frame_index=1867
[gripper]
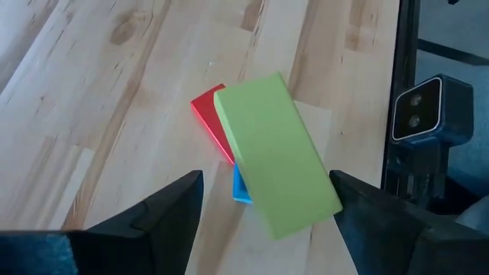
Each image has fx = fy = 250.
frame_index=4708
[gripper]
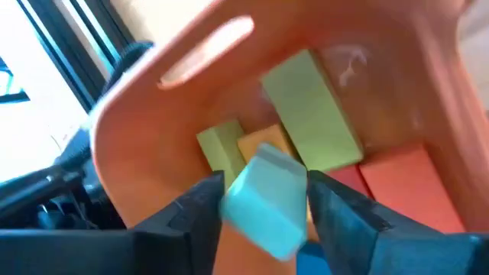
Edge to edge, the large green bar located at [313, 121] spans 28 mm.
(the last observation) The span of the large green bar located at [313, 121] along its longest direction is 60 mm.
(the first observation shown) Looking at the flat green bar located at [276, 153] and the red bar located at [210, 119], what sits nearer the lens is the flat green bar.
